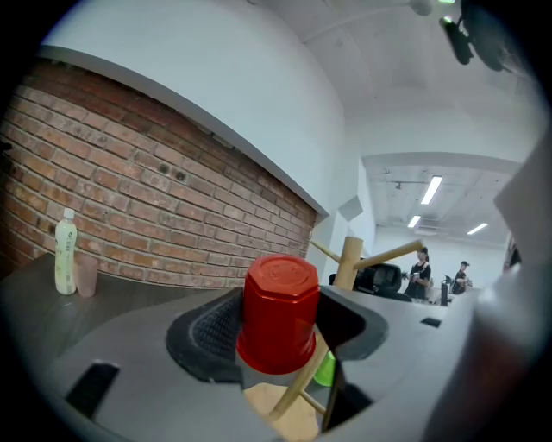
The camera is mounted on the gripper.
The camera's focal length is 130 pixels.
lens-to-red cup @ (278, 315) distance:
8 centimeters
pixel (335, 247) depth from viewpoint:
112 centimeters
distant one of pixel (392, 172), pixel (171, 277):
pixel (392, 172)
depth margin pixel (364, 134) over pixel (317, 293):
110 centimeters
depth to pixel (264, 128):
54 centimeters
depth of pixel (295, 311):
8 centimeters
